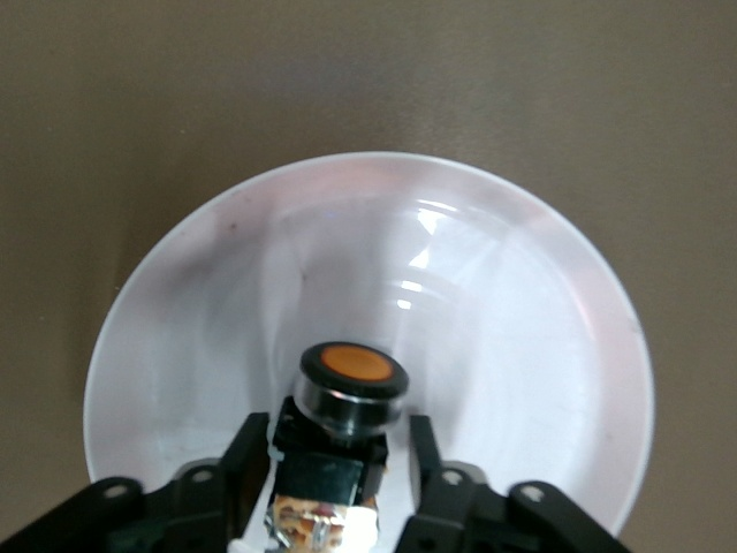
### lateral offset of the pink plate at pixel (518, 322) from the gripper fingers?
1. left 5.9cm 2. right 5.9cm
2

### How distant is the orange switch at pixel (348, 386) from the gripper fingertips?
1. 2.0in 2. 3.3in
1

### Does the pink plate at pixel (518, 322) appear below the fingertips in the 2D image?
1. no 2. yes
1

